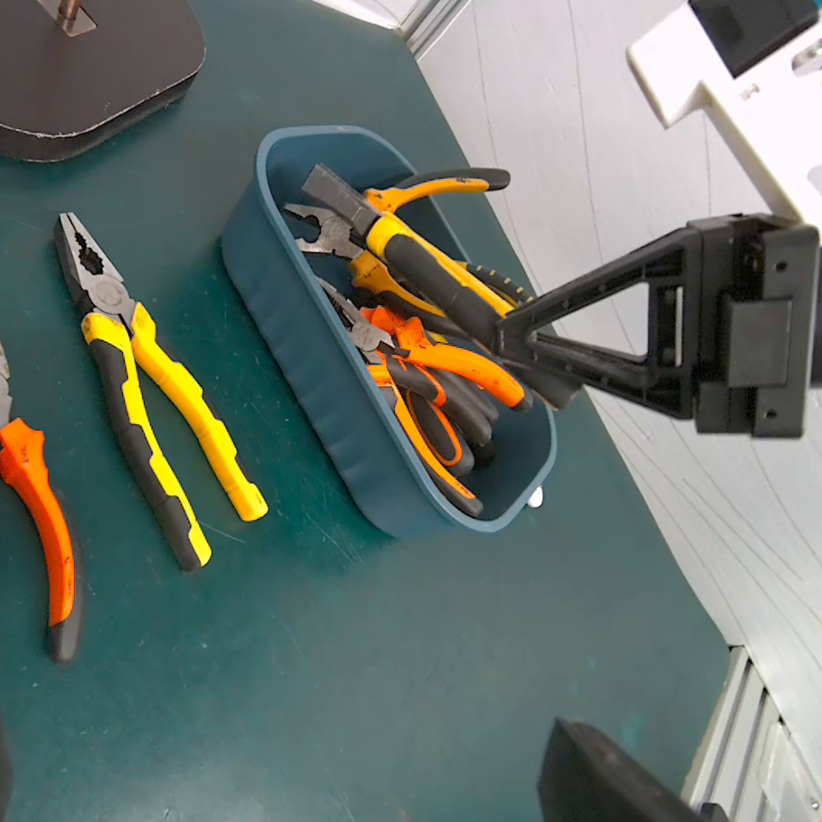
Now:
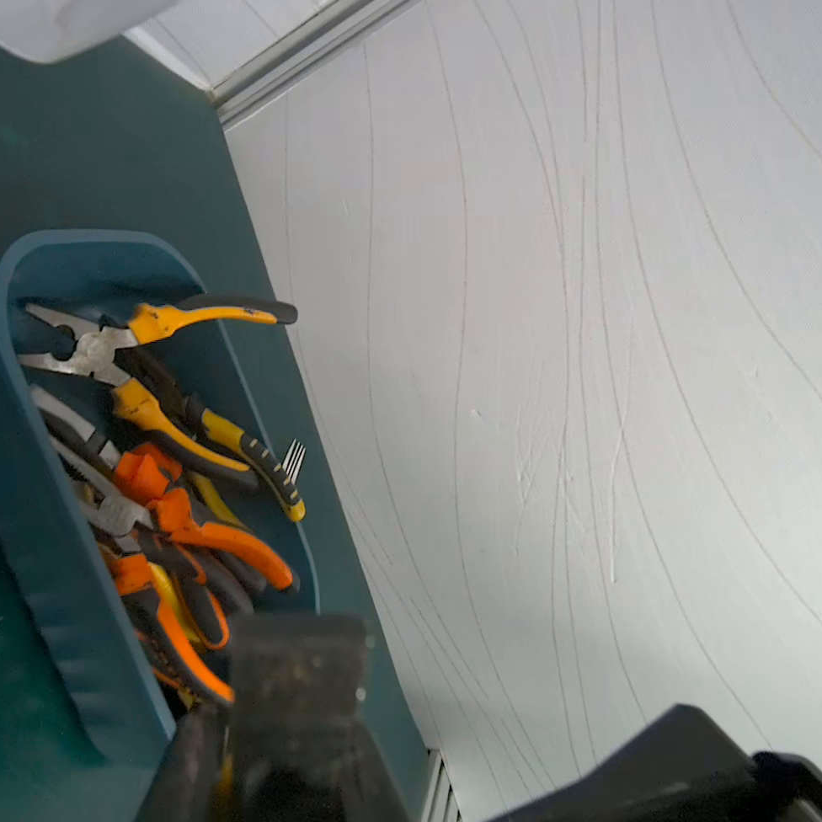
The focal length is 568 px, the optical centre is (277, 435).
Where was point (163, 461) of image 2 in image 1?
[392, 314]
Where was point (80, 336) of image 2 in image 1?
[323, 222]
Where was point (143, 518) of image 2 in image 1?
[386, 339]
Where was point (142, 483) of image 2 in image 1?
[379, 322]
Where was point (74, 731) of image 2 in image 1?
[347, 505]
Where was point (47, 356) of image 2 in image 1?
[294, 239]
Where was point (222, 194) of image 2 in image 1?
[422, 113]
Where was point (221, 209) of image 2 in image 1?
[421, 126]
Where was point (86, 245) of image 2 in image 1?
[312, 139]
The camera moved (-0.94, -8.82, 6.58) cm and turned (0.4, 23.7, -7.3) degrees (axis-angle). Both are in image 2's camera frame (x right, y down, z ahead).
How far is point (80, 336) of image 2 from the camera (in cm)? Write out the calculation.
Same point in image 1: (323, 222)
Lens distortion: small, but non-square pixels can throw off triangulation
Depth ≈ 29.2 cm
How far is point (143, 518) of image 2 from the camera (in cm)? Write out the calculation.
Same point in image 1: (386, 339)
Lens distortion: small
With the camera's turn undone = (386, 339) rotated by (-0.4, -23.7, 7.3) degrees = (160, 342)
Disparity in y = 342 − 518 = -176 px
Pixels from centre = 342 − 435 = -93 px
Depth = (focal length × move down − pixels from centre × move ahead) / disparity = (568 × (-8.82) − (-93) × 6.58) / (-176) = (-5009.76 − (-611.94)) / (-176) = -4397.82 / (-176) = 25.0 cm
